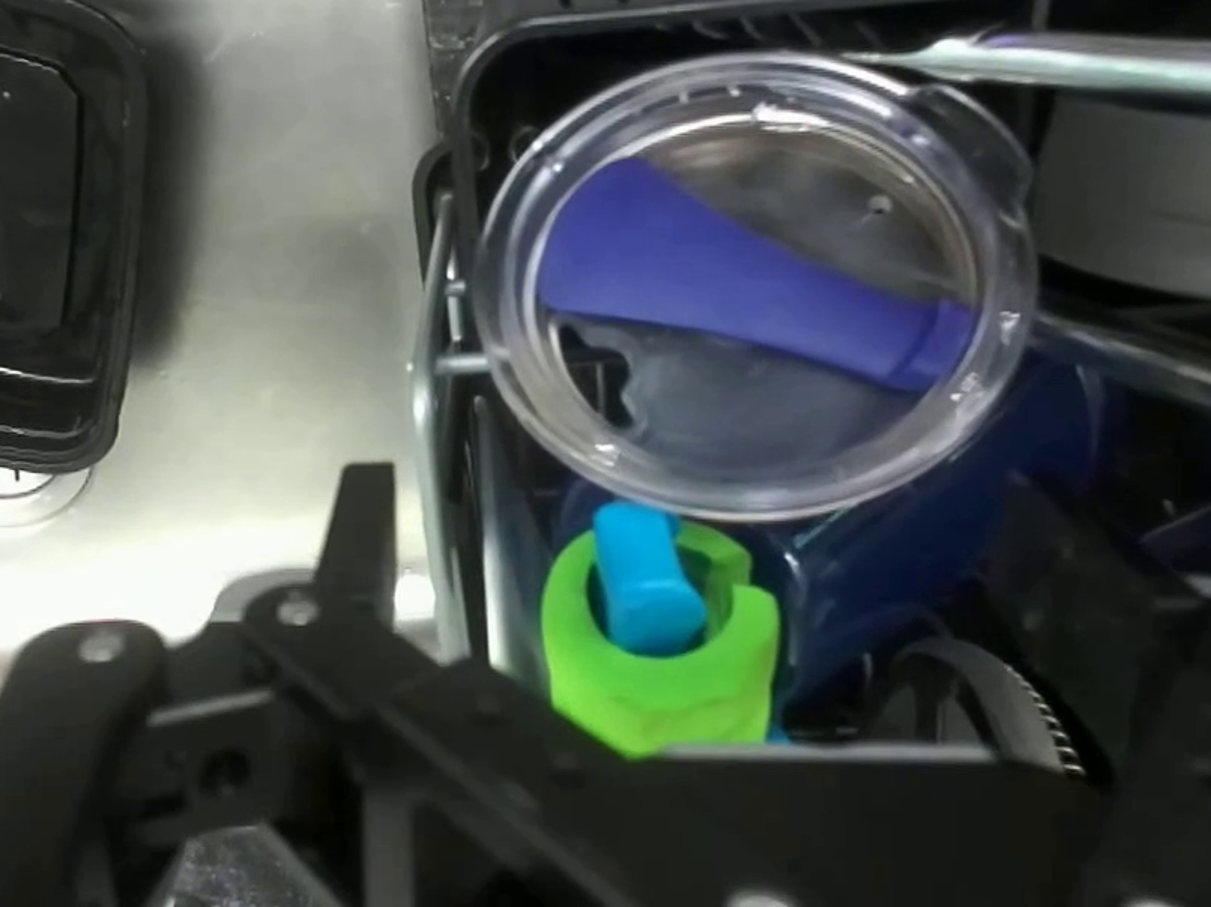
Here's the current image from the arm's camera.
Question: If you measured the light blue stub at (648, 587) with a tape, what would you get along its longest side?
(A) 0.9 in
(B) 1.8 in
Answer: A

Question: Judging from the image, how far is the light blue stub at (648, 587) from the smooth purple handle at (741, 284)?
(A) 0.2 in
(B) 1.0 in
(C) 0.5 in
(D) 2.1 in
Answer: D

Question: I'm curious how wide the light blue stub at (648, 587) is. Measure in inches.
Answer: 0.5 in

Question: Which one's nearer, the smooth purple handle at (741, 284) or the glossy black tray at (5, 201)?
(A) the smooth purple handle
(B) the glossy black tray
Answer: A

